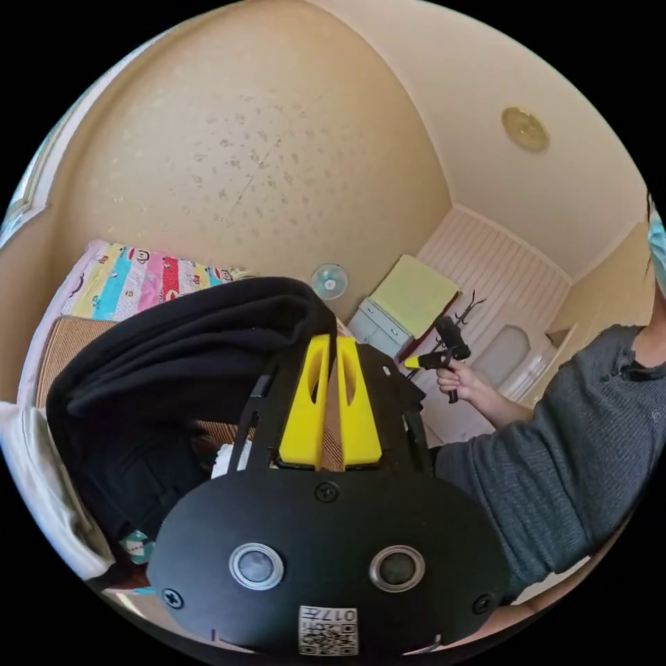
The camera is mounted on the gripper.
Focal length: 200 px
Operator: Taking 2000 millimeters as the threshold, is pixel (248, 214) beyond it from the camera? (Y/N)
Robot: N
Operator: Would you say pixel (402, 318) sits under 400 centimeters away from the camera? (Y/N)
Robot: Y
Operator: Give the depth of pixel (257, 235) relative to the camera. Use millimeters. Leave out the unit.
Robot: 1149
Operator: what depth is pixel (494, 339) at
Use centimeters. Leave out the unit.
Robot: 181.3
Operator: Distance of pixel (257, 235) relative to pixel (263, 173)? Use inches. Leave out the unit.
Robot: 16.6
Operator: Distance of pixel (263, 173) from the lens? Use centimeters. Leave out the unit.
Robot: 88.2
